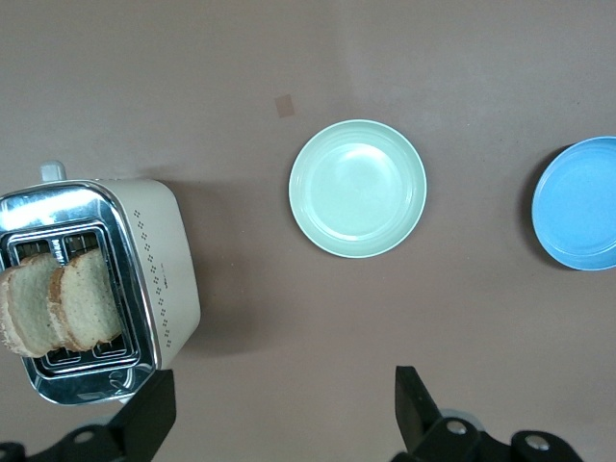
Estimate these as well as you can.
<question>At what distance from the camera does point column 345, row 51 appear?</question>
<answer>Point column 345, row 51 is at a depth of 533 millimeters.</answer>
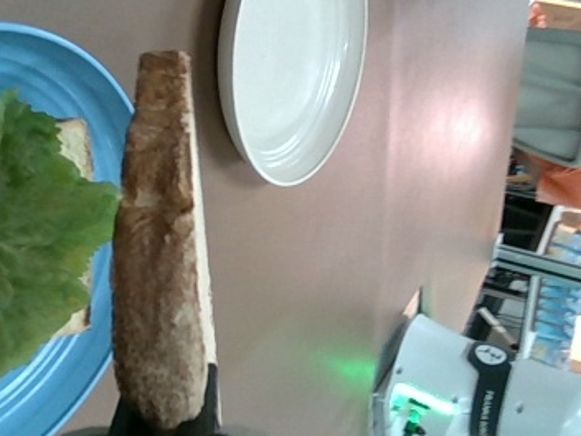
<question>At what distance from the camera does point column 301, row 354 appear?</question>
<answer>Point column 301, row 354 is at a depth of 648 millimeters.</answer>
